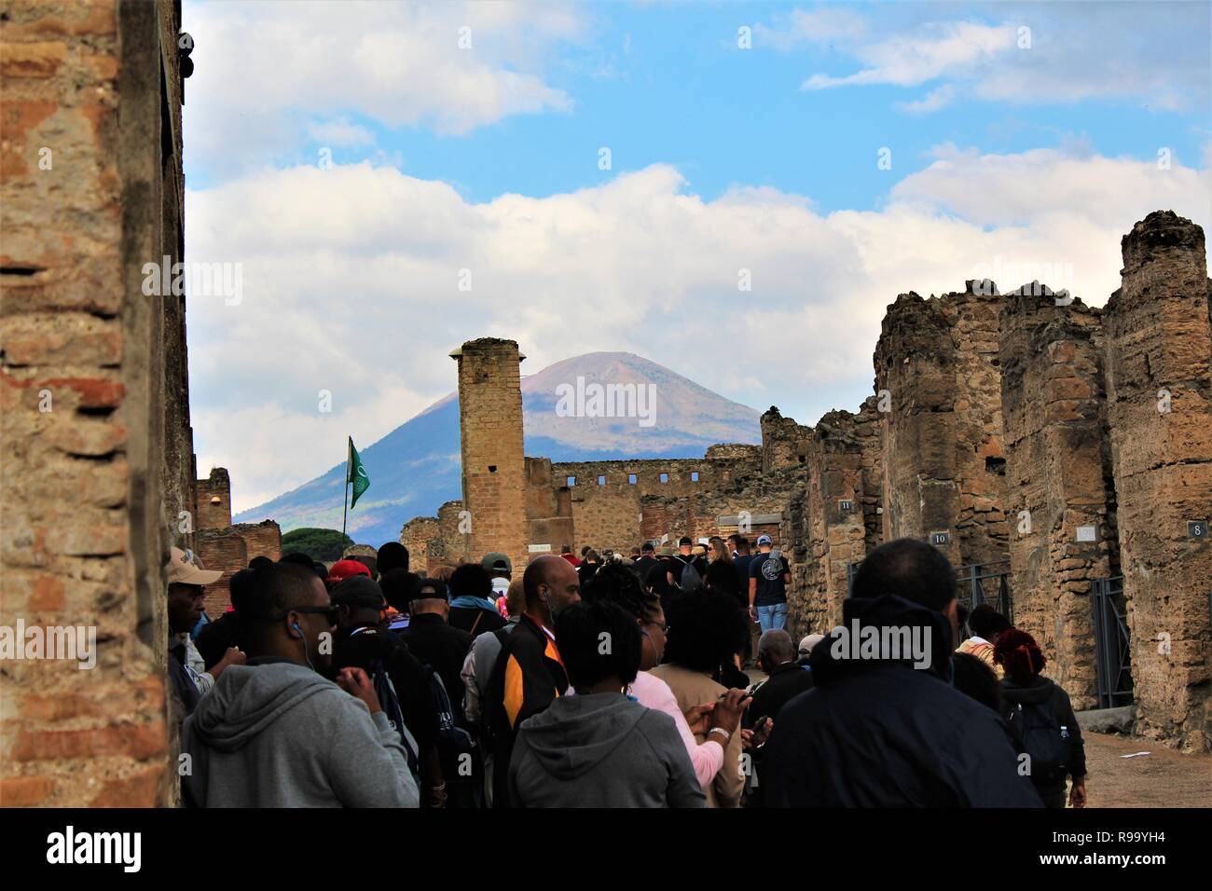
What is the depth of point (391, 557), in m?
9.66
